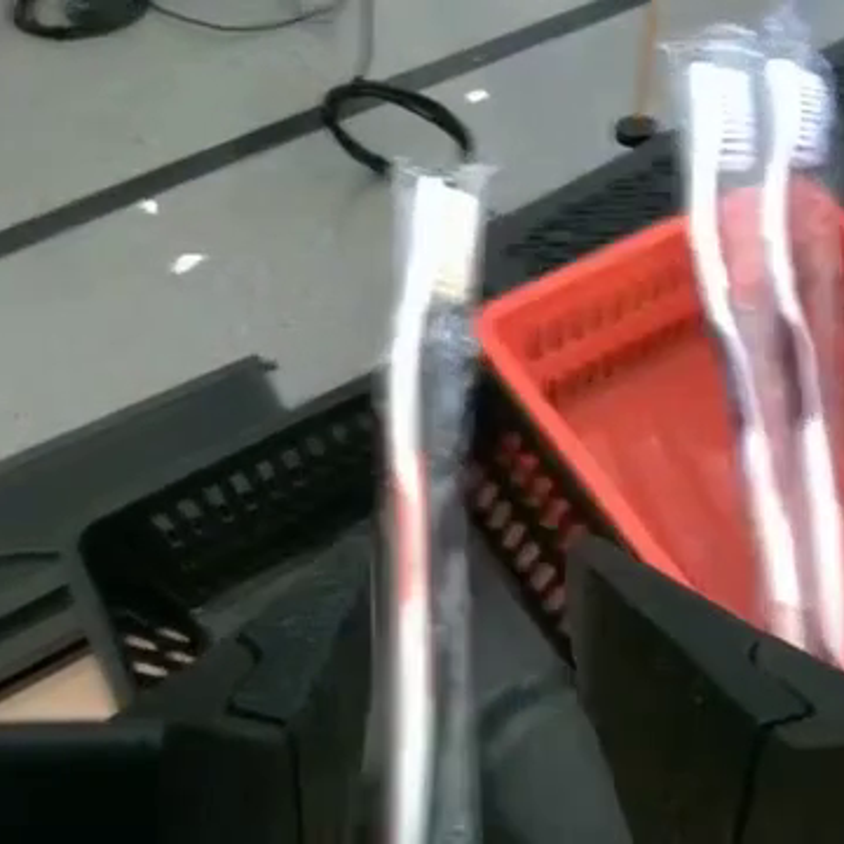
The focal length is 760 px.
Tell me how to nudge the arm so it's aiming right at the wrapped white toothbrush located at (425, 402). Reply in plain English. Needs 0.4cm to the left and 0.2cm up to point at the wrapped white toothbrush located at (425, 402).
Say whether the black bin located at (226, 516) is less than 20cm from the pincer tips. Yes.
In this picture, how far from the camera is the wrapped white toothbrush located at (425, 402)? Tell me briefly. The depth is 17.3cm.
